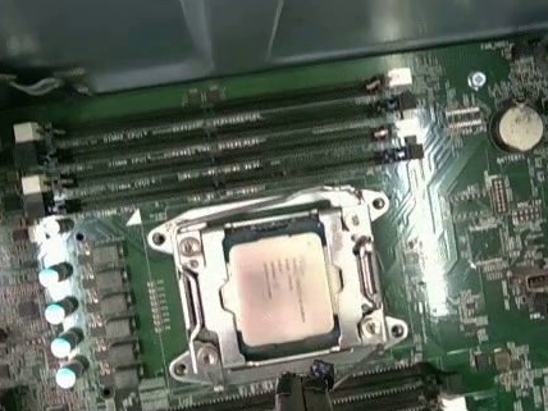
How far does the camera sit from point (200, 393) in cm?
21.7

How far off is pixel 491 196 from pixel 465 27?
7.4 cm

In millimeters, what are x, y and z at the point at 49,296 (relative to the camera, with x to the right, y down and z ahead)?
(-94, 38, 212)

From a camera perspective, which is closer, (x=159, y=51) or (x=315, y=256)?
(x=159, y=51)

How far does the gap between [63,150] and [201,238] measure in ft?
0.22

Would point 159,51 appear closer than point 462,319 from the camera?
Yes

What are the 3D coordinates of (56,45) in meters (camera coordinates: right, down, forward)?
(-0.067, -0.050, 0.155)

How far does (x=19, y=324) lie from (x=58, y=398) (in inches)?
1.39

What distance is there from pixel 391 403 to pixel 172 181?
0.439ft

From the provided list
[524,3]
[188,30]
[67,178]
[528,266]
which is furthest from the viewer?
[528,266]

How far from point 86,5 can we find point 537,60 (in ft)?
0.61

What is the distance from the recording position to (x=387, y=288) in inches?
8.77

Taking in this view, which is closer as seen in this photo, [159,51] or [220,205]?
[159,51]

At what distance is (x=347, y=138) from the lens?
21.6cm

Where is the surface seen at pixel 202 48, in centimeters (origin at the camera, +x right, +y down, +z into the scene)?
(-2.5, -5.6, 17.8)

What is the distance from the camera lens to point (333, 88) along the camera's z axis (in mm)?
216

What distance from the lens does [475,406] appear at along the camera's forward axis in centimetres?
22.7

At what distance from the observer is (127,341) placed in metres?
0.21

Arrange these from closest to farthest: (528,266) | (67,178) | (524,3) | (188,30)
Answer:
(188,30), (524,3), (67,178), (528,266)

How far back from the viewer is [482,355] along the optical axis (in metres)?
0.23

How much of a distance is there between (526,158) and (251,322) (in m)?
0.14

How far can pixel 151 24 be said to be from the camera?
149 millimetres

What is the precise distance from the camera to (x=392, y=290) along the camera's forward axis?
223 millimetres
